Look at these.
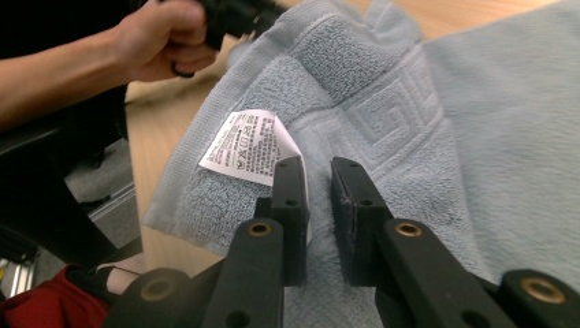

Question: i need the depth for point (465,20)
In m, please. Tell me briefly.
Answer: 0.267 meters, roughly.

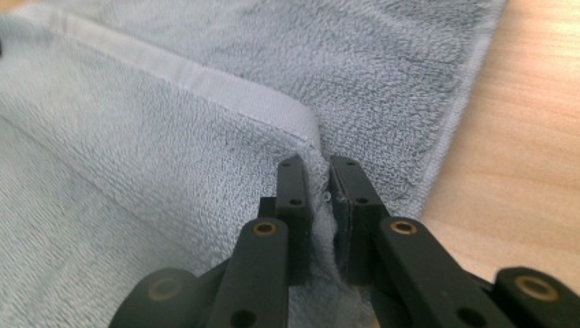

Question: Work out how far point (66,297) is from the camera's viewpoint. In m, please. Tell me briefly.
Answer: About 0.108 meters from the camera.

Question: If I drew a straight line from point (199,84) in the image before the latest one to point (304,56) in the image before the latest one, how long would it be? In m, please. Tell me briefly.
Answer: Just about 0.211 meters.

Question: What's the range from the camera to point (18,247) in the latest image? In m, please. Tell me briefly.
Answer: About 0.134 meters from the camera.

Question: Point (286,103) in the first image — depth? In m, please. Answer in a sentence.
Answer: The depth is 0.165 meters.

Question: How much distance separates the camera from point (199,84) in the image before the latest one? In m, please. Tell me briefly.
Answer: Estimated at 0.348 meters.

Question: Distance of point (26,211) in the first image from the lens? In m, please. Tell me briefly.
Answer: 0.372 meters or so.

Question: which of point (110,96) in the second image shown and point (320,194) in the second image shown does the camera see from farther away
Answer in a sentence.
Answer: Point (110,96) in the second image shown is deeper.

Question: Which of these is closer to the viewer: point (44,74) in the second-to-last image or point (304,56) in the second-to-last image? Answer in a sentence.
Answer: Point (304,56) in the second-to-last image is closer to the camera.

